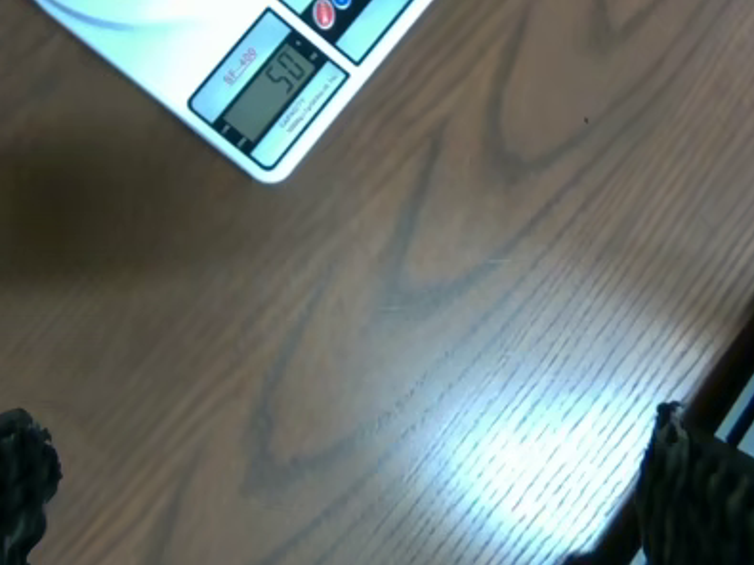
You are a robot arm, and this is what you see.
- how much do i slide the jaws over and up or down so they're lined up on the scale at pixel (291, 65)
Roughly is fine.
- For a straight-on approach to the scale at pixel (291, 65), shift the end effector 3 centimeters to the left and 1 centimeter up.
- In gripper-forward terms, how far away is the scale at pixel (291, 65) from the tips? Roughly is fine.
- Ignoring sideways offset, the scale at pixel (291, 65) is ahead of the fingertips along the gripper's pointing direction by 26 centimeters.
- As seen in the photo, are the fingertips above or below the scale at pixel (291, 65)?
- In the photo, the fingertips are below the scale at pixel (291, 65).
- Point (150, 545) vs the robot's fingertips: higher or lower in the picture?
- Point (150, 545) is lower in the picture.
